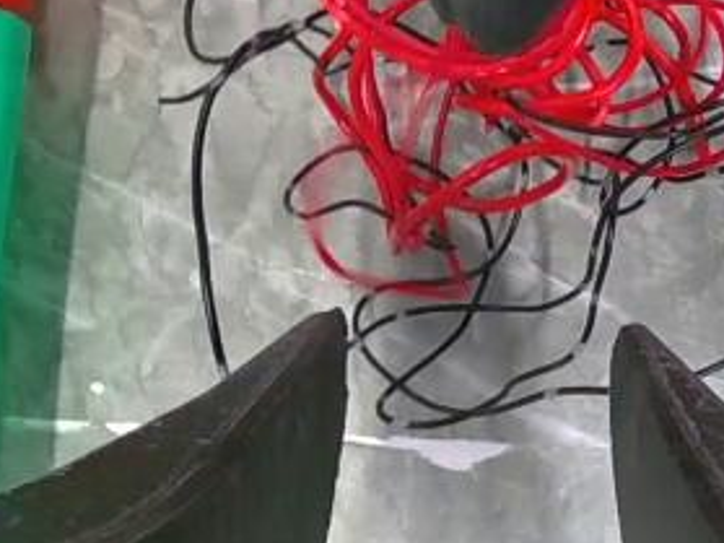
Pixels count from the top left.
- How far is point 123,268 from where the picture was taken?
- 0.233 m
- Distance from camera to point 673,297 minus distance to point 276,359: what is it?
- 0.090 m
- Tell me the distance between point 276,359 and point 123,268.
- 0.113 m
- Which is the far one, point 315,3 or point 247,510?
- Point 315,3
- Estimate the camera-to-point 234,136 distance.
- 0.232 m
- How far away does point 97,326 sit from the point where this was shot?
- 0.233 m
